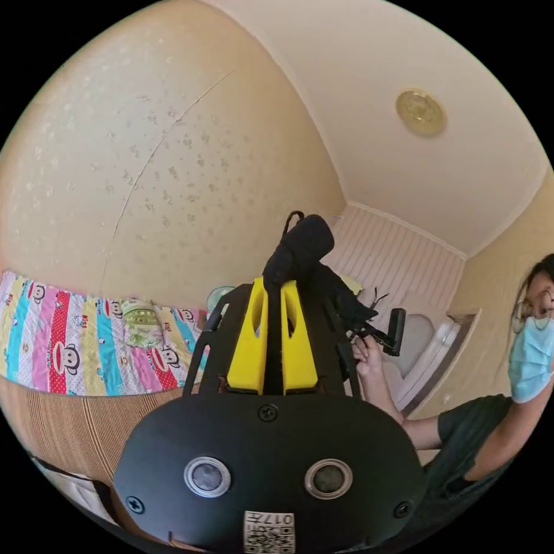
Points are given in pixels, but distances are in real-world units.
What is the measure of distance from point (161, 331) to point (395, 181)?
11.255ft

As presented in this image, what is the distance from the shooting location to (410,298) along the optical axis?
2.288 meters

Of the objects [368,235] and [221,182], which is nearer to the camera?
[221,182]

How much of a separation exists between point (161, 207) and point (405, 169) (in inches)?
112.06

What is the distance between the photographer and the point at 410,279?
2356 mm

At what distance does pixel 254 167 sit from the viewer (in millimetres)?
1548

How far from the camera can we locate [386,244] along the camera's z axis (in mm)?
2706

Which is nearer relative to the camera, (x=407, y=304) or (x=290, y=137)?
(x=290, y=137)

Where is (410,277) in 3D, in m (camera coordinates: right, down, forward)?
(2.312, 0.003, 2.363)

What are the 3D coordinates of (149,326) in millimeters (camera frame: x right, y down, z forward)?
(-1047, 400, 1113)

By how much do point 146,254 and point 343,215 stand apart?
3.466m

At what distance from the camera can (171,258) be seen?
1.390 meters

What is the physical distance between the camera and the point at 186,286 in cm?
163.0

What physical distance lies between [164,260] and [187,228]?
362 millimetres

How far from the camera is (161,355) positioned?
3.328 ft

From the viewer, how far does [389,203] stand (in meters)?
2.473

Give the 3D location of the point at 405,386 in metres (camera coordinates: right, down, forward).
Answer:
(2.140, 1.806, 1.927)

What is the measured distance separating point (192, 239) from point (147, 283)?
60.5 centimetres

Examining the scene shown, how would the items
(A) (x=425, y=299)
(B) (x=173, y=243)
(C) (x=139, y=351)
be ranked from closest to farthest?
1. (C) (x=139, y=351)
2. (B) (x=173, y=243)
3. (A) (x=425, y=299)

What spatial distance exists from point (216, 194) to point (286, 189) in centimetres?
96.0

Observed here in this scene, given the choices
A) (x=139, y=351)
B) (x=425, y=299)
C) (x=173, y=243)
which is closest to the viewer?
(x=139, y=351)

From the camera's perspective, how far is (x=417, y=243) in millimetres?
2413

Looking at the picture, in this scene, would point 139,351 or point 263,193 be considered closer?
point 139,351
